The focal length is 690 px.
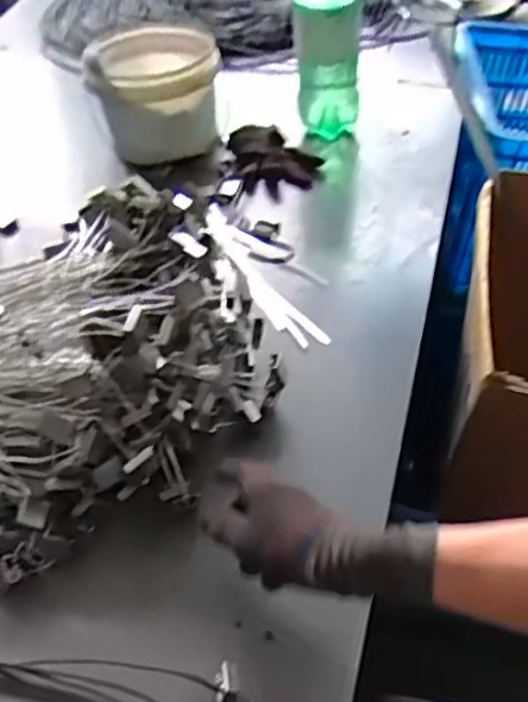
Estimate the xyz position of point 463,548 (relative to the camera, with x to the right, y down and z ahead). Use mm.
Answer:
(142, 141, 473)

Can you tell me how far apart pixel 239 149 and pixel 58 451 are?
75.3 cm

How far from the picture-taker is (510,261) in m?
1.13

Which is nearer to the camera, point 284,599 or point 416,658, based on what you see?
point 284,599

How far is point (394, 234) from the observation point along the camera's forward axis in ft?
3.59

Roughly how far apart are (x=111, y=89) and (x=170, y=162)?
0.472 feet

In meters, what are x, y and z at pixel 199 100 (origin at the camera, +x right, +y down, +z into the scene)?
(-0.108, -0.421, 1.266)

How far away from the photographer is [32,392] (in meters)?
0.81

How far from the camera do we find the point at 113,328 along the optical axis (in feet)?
2.36

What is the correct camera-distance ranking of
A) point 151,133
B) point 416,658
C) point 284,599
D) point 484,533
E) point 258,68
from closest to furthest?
point 484,533, point 284,599, point 416,658, point 151,133, point 258,68

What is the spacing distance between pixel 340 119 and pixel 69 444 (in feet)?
2.73

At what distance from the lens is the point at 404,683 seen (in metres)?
0.90

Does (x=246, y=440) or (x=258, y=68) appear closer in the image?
(x=246, y=440)

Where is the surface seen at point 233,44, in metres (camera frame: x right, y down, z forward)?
(-0.063, -0.667, 1.651)

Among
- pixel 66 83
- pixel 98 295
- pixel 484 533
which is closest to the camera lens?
pixel 484 533

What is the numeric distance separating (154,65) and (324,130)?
0.32 meters

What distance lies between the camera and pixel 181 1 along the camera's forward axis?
1.83 meters

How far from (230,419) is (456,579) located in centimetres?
36.9

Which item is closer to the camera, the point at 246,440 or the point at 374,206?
the point at 246,440

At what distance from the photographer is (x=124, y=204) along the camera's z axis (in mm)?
854

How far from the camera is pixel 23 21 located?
197.5 cm

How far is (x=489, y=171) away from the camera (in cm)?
121.4

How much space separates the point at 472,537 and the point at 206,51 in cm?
109.0
